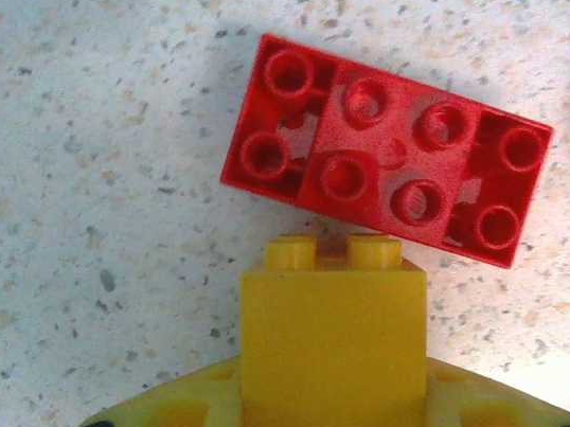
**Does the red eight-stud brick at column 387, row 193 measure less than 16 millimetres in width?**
Nope

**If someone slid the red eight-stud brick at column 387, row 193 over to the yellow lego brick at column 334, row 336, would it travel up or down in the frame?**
Down

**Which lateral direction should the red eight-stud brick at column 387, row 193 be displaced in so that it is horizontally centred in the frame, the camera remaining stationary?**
Left

